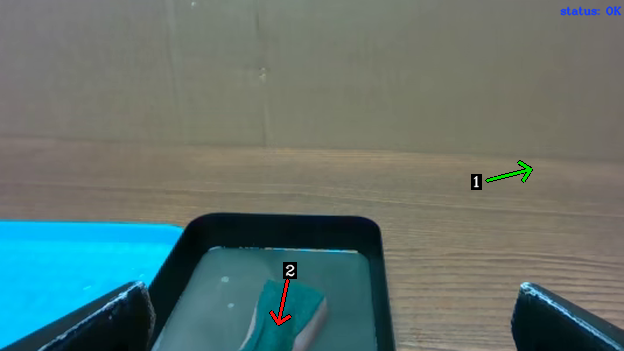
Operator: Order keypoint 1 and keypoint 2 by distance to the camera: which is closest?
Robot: keypoint 2
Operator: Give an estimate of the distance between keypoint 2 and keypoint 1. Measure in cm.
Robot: 45.8 cm
